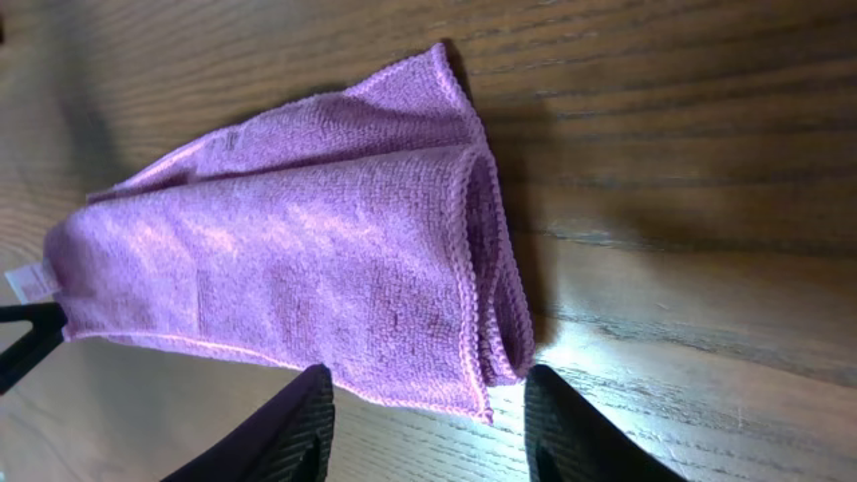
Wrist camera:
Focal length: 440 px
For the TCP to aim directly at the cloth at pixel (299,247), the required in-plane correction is 47 millimetres to the left and 2 millimetres up.
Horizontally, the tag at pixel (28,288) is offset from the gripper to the left.
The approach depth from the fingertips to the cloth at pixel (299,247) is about 73 millimetres.
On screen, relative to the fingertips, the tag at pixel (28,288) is higher.
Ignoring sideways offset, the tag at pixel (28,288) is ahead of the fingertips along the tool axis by 181 millimetres.
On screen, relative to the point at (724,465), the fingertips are higher.
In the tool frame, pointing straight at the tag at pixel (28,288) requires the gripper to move down.
